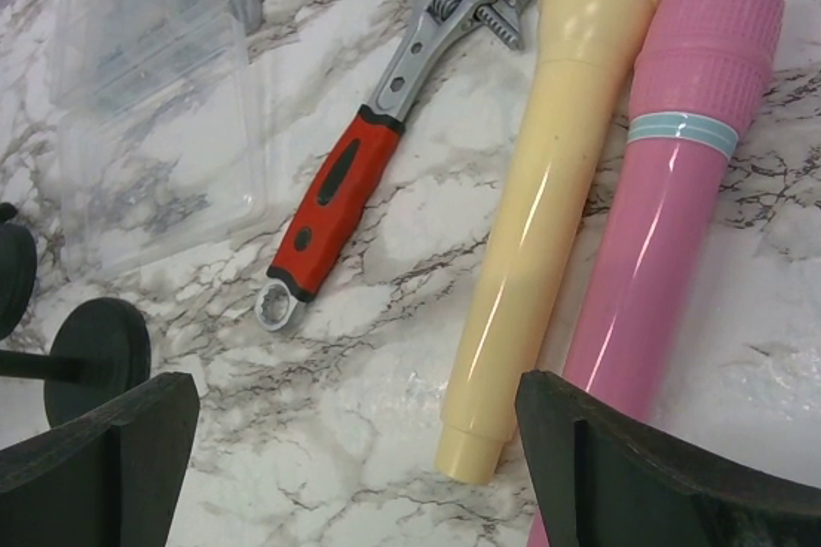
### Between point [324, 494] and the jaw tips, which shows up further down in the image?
Point [324, 494] is further down in the image.

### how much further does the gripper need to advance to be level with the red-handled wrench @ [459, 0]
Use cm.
Approximately 22.8 centimeters.

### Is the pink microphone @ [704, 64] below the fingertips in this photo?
No.

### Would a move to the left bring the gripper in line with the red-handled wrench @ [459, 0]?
no

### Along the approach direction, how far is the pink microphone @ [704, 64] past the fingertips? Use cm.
10.8 centimeters forward.

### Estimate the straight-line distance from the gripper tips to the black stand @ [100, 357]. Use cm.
The black stand @ [100, 357] is 31.0 centimeters away.

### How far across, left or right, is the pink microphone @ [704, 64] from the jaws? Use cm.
11.7 centimeters right, more or less.

